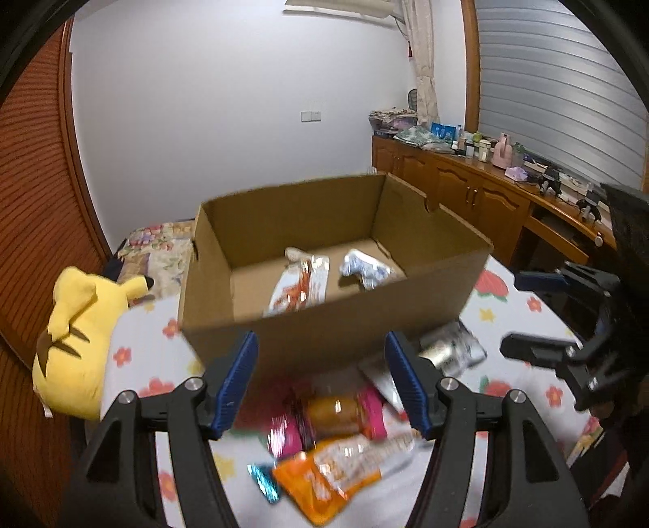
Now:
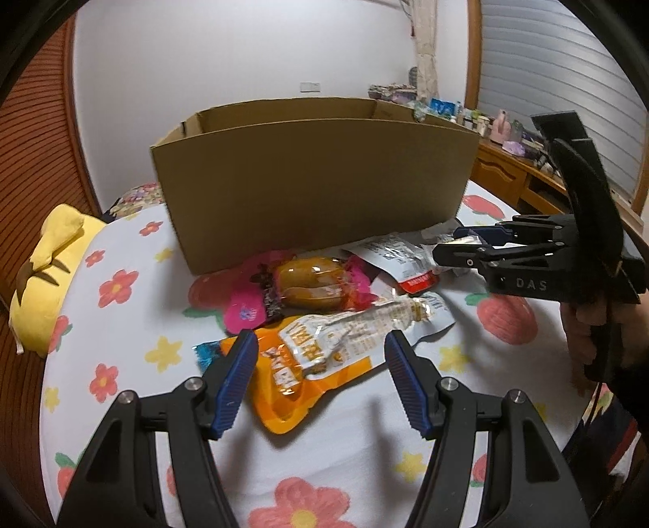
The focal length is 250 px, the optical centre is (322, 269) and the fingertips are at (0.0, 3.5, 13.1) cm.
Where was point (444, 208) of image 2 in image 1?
[451, 313]
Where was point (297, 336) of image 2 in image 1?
[328, 464]
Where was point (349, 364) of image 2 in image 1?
[365, 476]
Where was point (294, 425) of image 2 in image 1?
[328, 517]
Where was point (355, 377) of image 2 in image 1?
[370, 483]
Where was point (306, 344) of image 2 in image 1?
[335, 470]
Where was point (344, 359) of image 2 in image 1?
[362, 474]
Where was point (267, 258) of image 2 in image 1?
[294, 384]
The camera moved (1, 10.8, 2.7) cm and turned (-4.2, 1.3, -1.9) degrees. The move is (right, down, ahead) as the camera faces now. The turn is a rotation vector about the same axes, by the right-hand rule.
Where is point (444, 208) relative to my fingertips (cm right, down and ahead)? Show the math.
Same point in image 1: (451, 313)
Lens distortion: too large to triangulate
Depth by eye ≈ 25.5 cm
Right of the camera ≈ 13.9 cm
Down from the camera ≈ -7.0 cm
From the fingertips = (right, down, depth) - fingertips = (13.9, -7.0, 25.5) - (0.0, 3.5, 13.1) = (13.9, -10.5, 12.4) cm
Would the fingertips close on that exact spot? no
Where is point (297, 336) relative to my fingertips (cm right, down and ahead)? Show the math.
Same point in image 1: (328, 464)
Lens distortion: too large to triangulate
Depth by eye ≈ 14.1 cm
Right of the camera ≈ -1.5 cm
Down from the camera ≈ 3.9 cm
From the fingertips = (right, down, depth) - fingertips = (-1.5, 3.9, 14.1) - (0.0, 3.5, 13.1) = (-1.5, 0.4, 1.0) cm
Would the fingertips close on that exact spot? maybe
